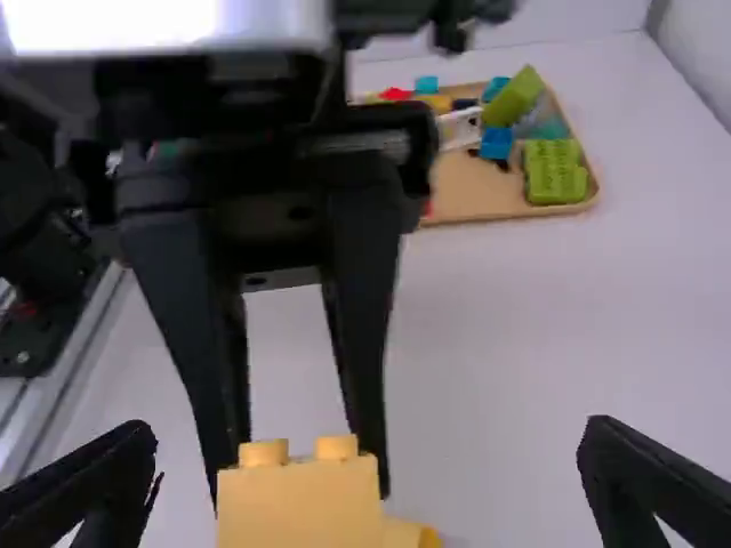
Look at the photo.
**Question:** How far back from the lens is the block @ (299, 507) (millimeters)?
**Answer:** Maybe 90 mm.

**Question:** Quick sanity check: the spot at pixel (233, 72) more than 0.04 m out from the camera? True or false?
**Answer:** true

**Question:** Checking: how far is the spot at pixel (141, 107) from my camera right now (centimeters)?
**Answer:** I'd estimate 8.8 cm.

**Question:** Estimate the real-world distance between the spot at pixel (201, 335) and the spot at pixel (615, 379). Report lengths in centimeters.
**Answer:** It's about 33.7 cm.

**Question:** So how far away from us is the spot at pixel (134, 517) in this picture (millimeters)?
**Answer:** Looks like 87 mm.

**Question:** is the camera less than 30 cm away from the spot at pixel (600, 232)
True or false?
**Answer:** false

